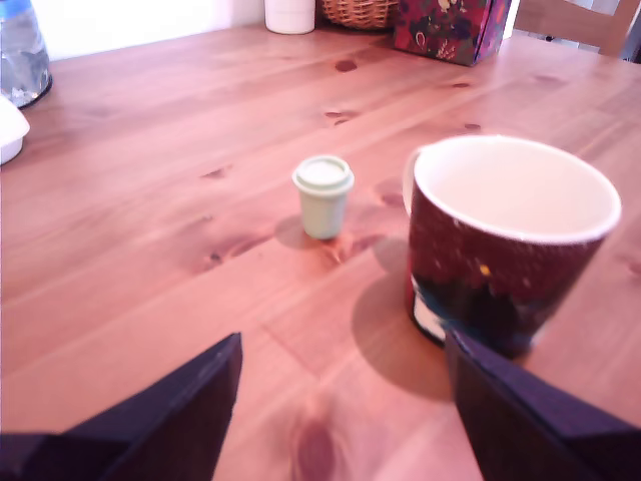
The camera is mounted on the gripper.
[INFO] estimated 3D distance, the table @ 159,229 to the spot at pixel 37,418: 12.9cm
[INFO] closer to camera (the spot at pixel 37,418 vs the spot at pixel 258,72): the spot at pixel 37,418
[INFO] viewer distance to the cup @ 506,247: 16.5cm
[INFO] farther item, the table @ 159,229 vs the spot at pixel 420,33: the spot at pixel 420,33
